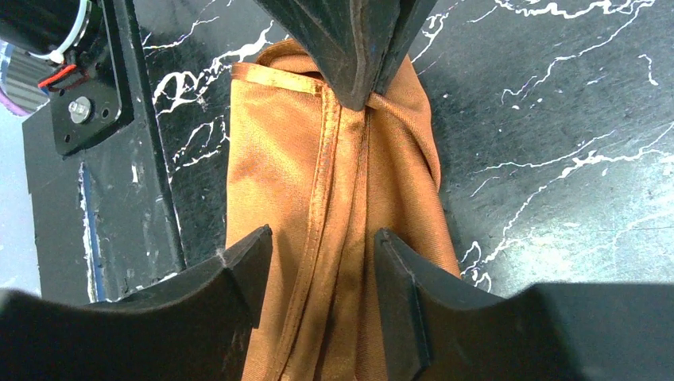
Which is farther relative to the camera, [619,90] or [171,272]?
[171,272]

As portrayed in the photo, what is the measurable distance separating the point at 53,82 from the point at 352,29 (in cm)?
27.6

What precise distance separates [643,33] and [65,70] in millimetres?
340

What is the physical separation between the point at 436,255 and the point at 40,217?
0.935 feet

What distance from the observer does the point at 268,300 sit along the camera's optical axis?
0.509ft

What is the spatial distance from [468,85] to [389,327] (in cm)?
11.1

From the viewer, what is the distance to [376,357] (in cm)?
14.2

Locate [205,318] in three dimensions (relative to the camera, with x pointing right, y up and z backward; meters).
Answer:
(-0.027, -0.025, -0.070)

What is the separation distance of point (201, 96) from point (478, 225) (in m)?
0.174

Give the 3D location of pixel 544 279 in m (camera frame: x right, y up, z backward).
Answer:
(0.080, -0.033, -0.132)

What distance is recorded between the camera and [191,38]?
221 millimetres

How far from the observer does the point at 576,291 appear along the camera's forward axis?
0.109 ft

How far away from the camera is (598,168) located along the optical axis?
0.427 feet

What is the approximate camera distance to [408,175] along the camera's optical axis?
14.0 cm

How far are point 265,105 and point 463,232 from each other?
0.107 metres

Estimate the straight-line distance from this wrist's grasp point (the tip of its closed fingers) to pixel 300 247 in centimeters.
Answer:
1.1

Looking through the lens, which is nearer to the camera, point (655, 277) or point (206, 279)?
point (206, 279)

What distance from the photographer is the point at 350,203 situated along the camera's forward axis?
0.494ft

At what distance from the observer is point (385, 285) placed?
10.6cm

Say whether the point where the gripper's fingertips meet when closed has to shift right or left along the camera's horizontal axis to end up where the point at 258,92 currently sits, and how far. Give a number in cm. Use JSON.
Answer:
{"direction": "left", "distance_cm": 3.0}

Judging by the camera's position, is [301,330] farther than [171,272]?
No

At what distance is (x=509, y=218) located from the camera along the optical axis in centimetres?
13.9

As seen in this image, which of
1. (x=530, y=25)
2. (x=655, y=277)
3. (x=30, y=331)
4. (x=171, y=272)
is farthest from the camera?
(x=171, y=272)

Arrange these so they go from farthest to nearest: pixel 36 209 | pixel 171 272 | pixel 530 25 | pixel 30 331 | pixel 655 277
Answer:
pixel 36 209 → pixel 171 272 → pixel 530 25 → pixel 655 277 → pixel 30 331

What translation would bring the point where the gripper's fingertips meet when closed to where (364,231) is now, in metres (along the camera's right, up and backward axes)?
(0.019, 0.001, 0.000)

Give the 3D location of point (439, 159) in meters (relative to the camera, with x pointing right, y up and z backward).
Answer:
(0.045, 0.015, -0.152)

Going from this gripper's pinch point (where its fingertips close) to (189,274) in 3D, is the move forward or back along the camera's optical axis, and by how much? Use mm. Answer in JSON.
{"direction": "back", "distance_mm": 58}
